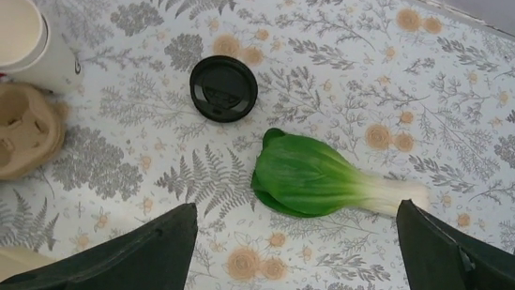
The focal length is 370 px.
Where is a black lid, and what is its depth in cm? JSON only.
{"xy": [223, 89], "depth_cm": 51.1}
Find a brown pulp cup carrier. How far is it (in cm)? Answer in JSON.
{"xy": [32, 128], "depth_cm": 47.9}
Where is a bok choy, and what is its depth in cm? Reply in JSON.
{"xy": [303, 179], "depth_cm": 46.0}
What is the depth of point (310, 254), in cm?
51.0
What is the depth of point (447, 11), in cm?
59.9
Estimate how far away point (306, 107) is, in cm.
54.6
